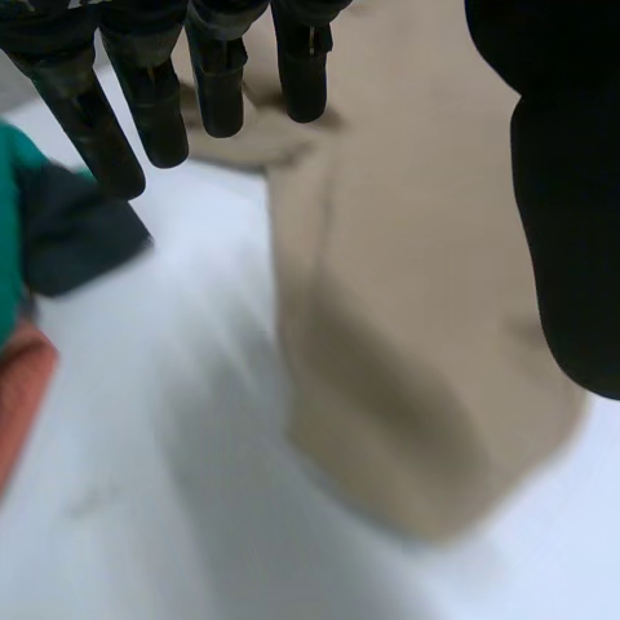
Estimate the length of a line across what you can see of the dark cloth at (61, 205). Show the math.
Physical size ≈ 8.5 cm
Endpoints: (42, 166), (96, 276)
Apparent size = √((96 - 42)² + (276 - 166)²) = 123 px
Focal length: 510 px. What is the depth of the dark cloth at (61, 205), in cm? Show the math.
Distance = focal length · physical size / apparent size = 510 · 8.5 / 123 = 35.2 cm
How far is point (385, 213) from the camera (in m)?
0.310
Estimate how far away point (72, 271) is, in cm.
34.0
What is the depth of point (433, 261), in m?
0.279
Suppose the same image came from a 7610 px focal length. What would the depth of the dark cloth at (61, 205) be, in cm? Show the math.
Distance = focal length · physical size / apparent size = 7610 · 8.5 / 123 = 525.9 cm
